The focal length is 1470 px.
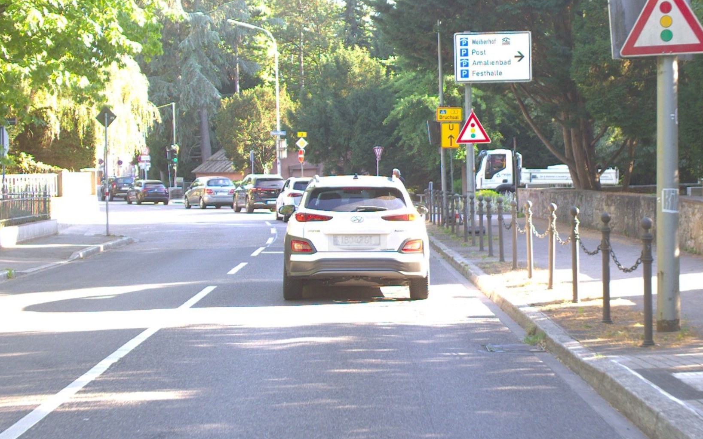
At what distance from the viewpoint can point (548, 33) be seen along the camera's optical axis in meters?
42.3

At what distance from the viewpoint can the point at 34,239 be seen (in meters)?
34.5

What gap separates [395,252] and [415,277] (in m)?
0.50

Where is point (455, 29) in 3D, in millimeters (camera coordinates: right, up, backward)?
(2952, 5338, -41544)

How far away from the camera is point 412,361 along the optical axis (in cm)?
1226

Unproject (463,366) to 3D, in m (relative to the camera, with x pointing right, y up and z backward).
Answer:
(0.90, -1.18, -11.92)

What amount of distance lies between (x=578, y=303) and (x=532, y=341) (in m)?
2.52

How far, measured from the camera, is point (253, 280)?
847 inches

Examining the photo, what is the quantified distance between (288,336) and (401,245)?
415 centimetres

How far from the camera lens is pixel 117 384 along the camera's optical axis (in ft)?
34.8

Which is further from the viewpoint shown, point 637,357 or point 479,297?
point 479,297

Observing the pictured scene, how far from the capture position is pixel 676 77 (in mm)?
35771

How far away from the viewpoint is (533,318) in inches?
610

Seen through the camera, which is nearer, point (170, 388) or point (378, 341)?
point (170, 388)

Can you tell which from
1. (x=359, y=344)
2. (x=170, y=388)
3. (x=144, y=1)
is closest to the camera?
(x=170, y=388)

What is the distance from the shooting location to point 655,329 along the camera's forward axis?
44.7ft

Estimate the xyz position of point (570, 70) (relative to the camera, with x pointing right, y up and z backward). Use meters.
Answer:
(6.31, 4.26, -42.29)

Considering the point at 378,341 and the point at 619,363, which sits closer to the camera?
the point at 619,363

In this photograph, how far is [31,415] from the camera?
30.2 ft

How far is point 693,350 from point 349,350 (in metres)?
2.91

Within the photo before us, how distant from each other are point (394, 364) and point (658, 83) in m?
24.9

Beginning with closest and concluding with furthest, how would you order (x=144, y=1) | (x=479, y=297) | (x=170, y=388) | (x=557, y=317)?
(x=170, y=388) → (x=557, y=317) → (x=479, y=297) → (x=144, y=1)

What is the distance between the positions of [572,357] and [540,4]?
1124 inches
